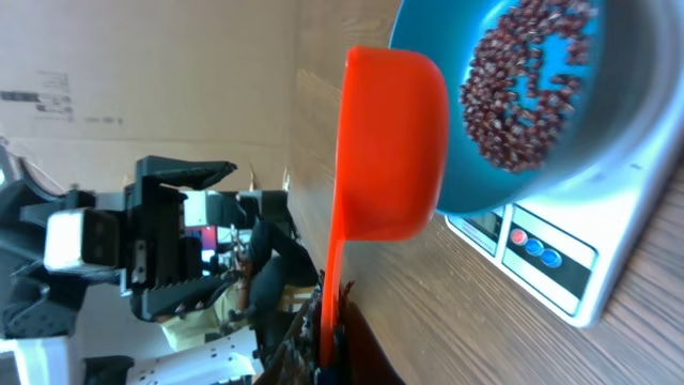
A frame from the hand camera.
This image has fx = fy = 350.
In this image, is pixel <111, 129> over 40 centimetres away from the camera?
yes

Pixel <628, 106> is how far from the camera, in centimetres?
about 16.0 centimetres

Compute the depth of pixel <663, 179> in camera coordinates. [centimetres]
about 18.7 centimetres

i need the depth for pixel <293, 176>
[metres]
about 1.031 metres

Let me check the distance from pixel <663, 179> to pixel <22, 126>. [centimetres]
about 109.2 centimetres

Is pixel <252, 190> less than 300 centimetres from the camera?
yes

